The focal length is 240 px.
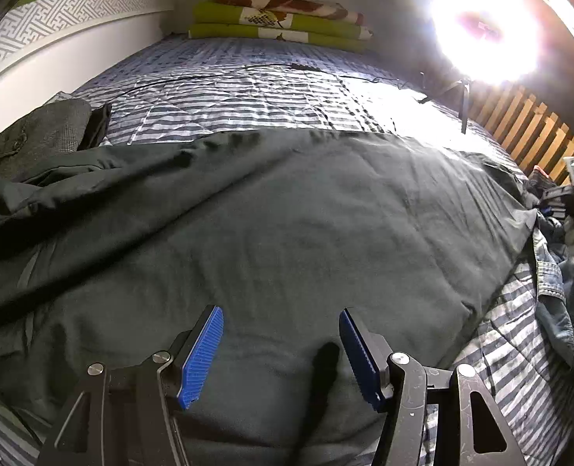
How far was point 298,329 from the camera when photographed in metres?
0.136

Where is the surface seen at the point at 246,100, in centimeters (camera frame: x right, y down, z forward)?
(-6.2, -21.1, 33.5)

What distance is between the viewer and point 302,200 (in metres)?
0.191

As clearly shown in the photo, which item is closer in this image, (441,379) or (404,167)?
(441,379)

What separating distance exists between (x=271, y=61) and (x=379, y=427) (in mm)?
748

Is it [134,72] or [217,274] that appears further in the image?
[134,72]

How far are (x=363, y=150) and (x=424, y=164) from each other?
0.096 metres

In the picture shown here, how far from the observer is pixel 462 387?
2.03 inches

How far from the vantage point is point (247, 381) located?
115 mm

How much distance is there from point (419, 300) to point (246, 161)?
183mm

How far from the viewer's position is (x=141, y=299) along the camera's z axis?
0.128 m

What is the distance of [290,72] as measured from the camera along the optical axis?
0.461 meters

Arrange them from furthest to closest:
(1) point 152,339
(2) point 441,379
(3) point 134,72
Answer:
1. (3) point 134,72
2. (1) point 152,339
3. (2) point 441,379

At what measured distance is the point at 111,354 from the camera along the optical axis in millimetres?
102

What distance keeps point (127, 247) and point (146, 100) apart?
33.4 centimetres

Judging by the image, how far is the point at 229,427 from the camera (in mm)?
96

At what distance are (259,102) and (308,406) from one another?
376mm

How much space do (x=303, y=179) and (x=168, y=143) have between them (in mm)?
141

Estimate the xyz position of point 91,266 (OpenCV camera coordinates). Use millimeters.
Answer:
(-139, 22, 128)

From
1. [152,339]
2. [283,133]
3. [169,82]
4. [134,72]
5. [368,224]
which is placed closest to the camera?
[152,339]

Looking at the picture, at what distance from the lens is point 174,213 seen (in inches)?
6.42

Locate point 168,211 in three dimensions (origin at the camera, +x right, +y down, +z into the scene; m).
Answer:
(-0.087, -0.017, 0.163)

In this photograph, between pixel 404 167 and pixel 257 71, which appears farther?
pixel 257 71
